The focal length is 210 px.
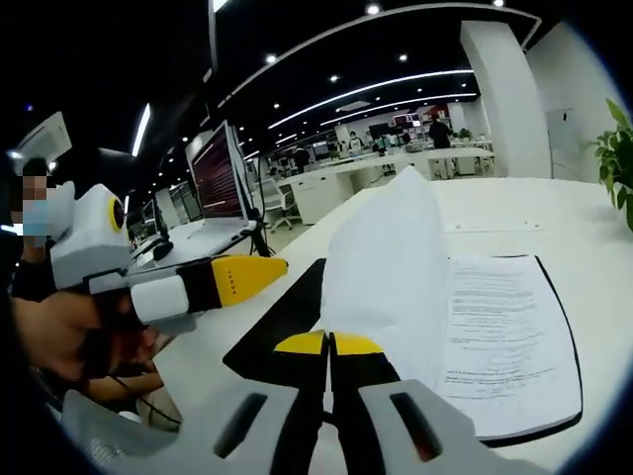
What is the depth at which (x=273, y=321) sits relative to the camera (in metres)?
0.33

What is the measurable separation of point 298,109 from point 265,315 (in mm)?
5762

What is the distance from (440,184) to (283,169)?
4.98 meters

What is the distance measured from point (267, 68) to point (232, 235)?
3.28 metres

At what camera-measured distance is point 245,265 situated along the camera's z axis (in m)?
0.12

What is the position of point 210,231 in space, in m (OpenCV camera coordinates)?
(-0.324, -0.032, 0.526)

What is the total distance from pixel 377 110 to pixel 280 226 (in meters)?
4.68

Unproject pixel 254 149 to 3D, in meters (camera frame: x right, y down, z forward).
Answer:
(-2.010, -2.653, 5.332)

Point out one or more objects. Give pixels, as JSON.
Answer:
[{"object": "lifted page", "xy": [387, 262]}]

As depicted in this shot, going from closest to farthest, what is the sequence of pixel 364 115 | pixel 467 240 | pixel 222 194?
pixel 467 240, pixel 222 194, pixel 364 115

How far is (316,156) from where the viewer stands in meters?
5.66

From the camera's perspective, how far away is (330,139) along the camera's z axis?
18.187ft

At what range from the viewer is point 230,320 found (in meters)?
0.36

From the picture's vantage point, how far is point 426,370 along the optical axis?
0.17m

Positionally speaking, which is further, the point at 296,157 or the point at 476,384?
the point at 296,157

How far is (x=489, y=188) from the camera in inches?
24.36

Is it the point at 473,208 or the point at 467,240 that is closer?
the point at 467,240

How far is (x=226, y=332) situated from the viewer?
1.063 feet
